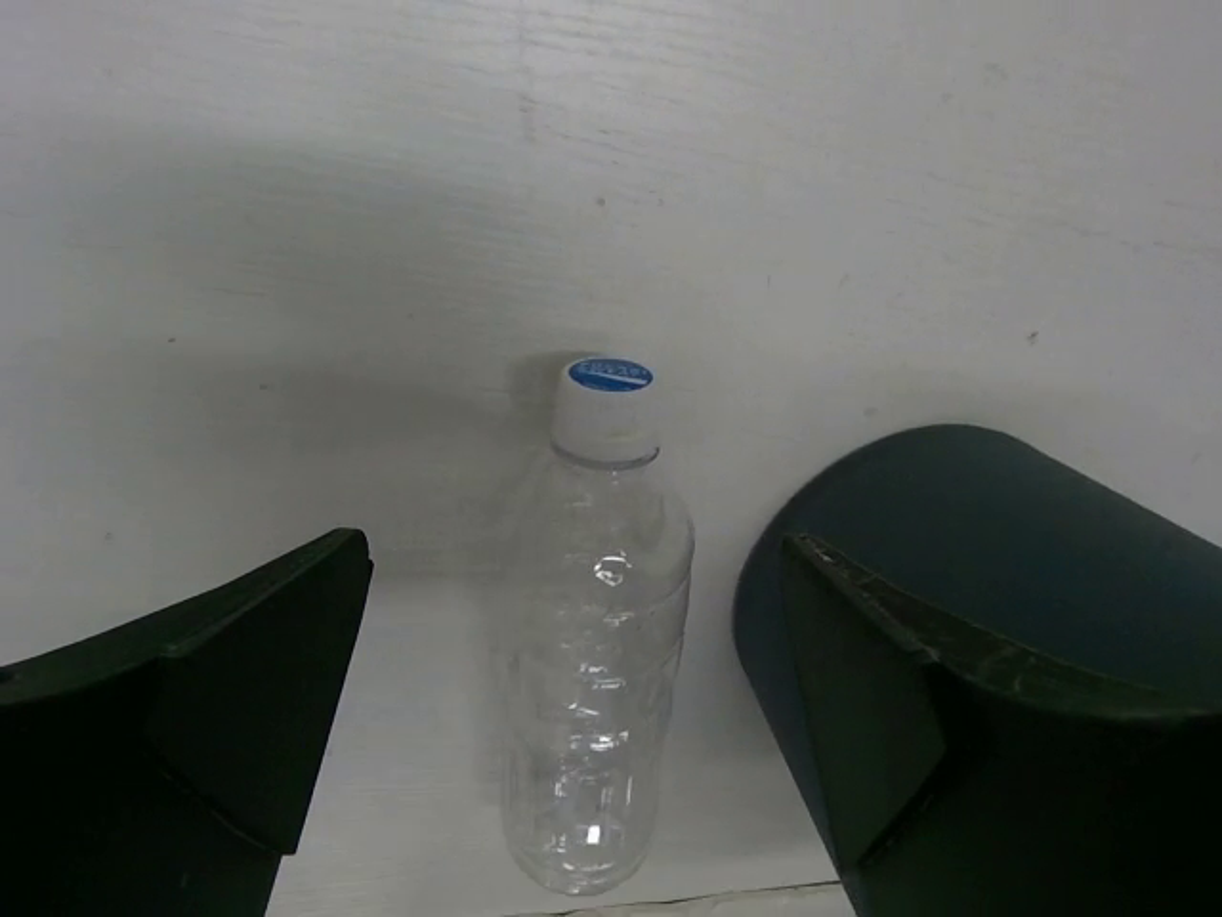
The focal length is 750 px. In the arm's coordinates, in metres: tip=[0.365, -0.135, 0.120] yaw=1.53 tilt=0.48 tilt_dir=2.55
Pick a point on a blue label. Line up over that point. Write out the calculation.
Blue label: pixel (596, 373)
Where the gripper would land: (493, 367)
Offset right in the picture ≈ 0.028 m
Offset up in the picture ≈ 0.005 m
Picture right, in the arm's axes = (cos(yaw), sin(yaw)) = (cos(1.53), sin(1.53)) = (0.041, 0.999)
Picture up, in the arm's axes = (-sin(yaw), cos(yaw)) = (-0.999, 0.041)
Move = offset right × picture right + offset up × picture up = 0.028 × (0.041, 0.999) + 0.005 × (-0.999, 0.041) = (-0.004, 0.028) m
New position = tip + move = (0.365, -0.135) + (-0.004, 0.028) = (0.361, -0.107) m
Distance to move = √((-0.004)² + 0.028²) = 0.028 m
Lined up already (within 0.02 m)? 0.028 ≥ 0.02, so no
